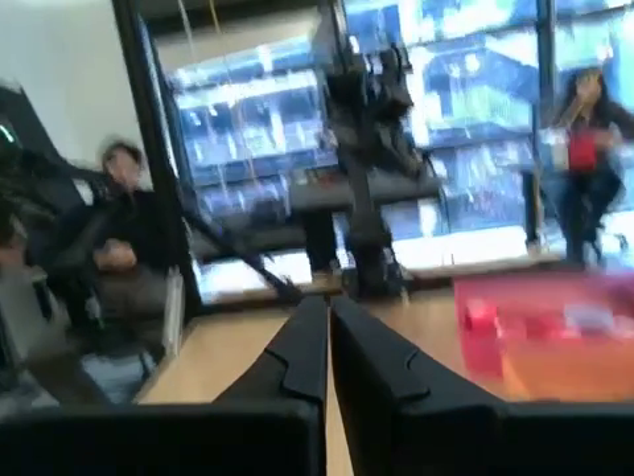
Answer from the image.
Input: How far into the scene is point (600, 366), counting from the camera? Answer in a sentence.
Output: Point (600, 366) appears at a camera distance of 47 cm.
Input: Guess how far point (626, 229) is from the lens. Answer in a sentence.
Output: The depth of point (626, 229) is 312 cm.
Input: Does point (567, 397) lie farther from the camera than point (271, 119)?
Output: No
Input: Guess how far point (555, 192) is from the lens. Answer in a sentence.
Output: Relative to the camera, point (555, 192) sits at a depth of 302 cm.
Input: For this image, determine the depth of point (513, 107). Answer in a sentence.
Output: The z-distance from the camera to point (513, 107) is 343 cm.
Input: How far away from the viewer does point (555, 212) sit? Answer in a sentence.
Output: The distance between the lens and point (555, 212) is 308 cm.
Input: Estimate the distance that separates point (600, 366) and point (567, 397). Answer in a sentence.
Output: From point (600, 366) to point (567, 397) it is 5 cm.
